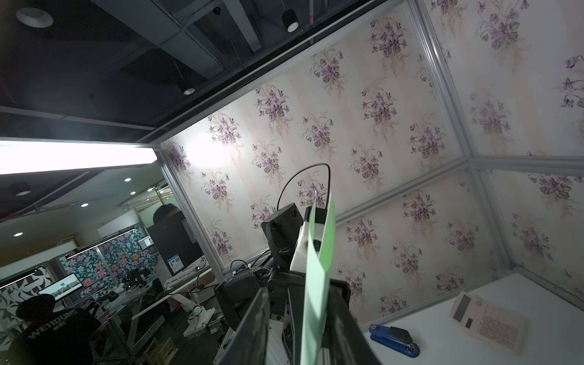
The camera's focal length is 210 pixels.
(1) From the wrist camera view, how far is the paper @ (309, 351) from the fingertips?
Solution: Something like 0.8 in.
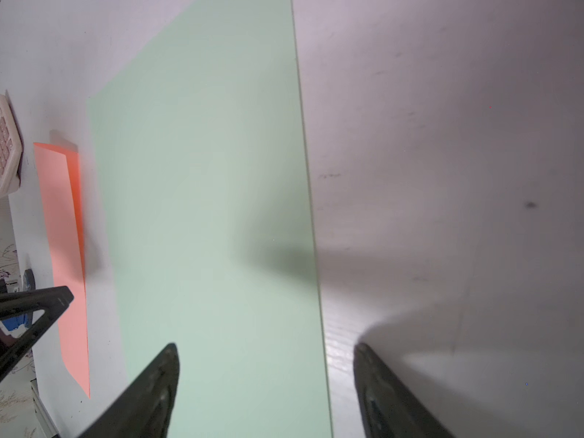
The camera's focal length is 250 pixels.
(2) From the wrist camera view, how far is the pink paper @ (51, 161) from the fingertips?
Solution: Something like 13.1 in.
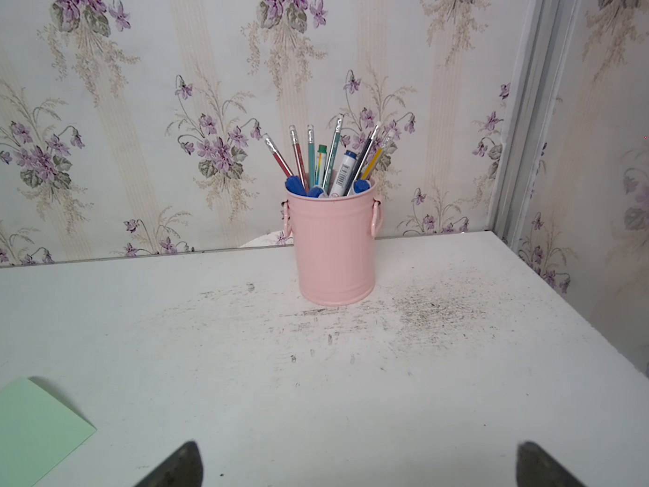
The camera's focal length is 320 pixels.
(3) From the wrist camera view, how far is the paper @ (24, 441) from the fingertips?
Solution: Something like 11.1 in.
